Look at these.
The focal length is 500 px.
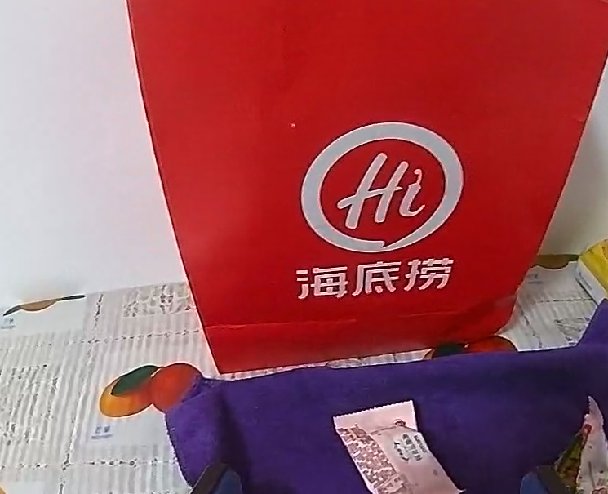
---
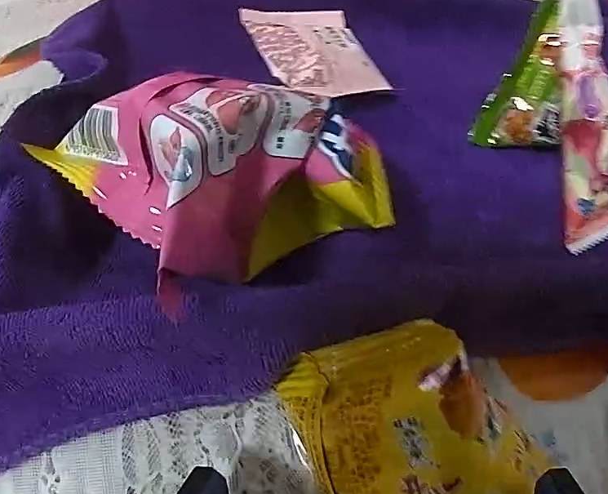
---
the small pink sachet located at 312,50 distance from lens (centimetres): 21.1
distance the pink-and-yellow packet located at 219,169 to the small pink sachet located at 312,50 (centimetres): 12.5
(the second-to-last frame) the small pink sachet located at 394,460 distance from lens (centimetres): 26.6
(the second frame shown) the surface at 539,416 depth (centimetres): 13.3
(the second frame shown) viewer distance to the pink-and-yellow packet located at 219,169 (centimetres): 11.0
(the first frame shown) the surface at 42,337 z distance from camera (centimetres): 39.5
